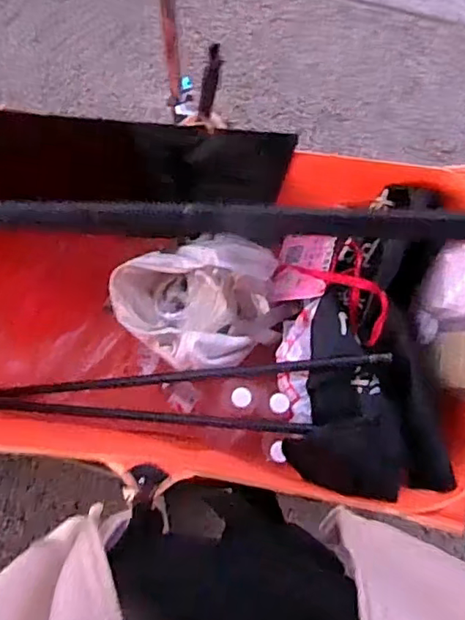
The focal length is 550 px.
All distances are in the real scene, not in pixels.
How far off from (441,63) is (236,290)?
1.048m

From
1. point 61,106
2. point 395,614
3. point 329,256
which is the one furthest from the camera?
point 61,106

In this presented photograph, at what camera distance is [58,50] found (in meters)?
1.534

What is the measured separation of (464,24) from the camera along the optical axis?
159.0 centimetres

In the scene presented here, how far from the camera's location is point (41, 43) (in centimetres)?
154.0

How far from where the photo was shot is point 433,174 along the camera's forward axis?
927 millimetres

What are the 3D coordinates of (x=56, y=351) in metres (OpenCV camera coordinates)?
(-0.363, 0.085, 1.127)

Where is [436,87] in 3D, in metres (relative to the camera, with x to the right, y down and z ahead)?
(0.569, -0.625, 1.572)

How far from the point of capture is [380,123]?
154.6cm

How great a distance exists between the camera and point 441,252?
0.934 metres

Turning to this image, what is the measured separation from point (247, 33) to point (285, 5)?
14.1 cm

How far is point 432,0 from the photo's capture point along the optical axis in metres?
1.595

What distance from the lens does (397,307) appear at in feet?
3.119

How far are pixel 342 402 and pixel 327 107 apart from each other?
937mm

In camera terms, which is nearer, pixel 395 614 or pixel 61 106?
pixel 395 614

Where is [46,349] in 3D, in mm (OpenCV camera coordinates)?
(-384, 81, 1128)

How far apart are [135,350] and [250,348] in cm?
25.6

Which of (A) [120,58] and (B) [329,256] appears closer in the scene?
(B) [329,256]

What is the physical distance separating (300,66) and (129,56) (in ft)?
1.579

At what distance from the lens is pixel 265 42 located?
1.556 m

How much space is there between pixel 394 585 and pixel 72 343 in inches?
35.54

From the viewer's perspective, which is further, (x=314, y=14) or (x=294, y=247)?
(x=314, y=14)

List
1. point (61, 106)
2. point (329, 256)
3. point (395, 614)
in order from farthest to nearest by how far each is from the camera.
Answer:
point (61, 106) > point (329, 256) > point (395, 614)
